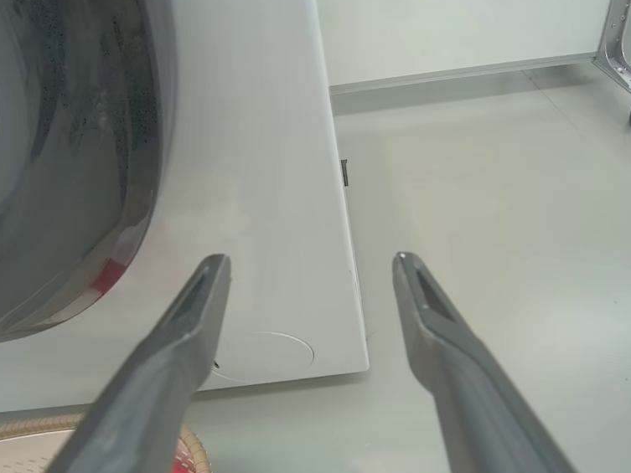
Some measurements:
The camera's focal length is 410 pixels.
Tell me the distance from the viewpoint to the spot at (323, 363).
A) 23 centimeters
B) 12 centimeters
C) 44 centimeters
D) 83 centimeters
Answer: C)
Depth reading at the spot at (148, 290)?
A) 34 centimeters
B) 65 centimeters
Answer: A)
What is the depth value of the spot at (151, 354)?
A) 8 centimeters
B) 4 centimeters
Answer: A)
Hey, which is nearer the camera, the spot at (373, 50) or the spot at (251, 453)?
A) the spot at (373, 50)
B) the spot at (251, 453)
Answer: B)
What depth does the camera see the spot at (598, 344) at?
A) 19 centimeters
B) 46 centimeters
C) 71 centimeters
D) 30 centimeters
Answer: B)
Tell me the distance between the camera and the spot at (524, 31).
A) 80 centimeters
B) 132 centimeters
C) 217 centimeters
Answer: A)
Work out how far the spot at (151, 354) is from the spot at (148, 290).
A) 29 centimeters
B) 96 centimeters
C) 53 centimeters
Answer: A)
